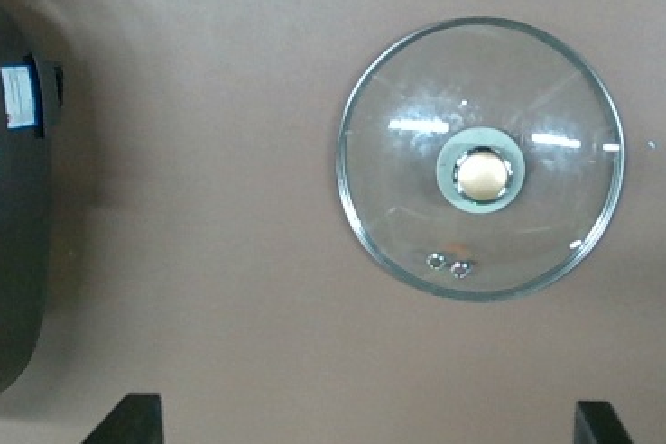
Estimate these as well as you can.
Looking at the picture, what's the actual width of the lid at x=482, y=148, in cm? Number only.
24
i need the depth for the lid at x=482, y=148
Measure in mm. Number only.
542
